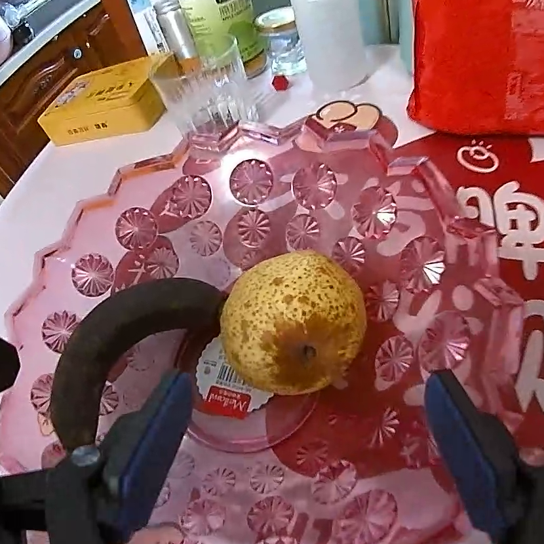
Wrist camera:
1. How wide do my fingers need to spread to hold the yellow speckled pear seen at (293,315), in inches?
roughly 2.7 inches
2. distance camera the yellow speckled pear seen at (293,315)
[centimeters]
The camera is 17.0 centimeters from the yellow speckled pear seen at (293,315).
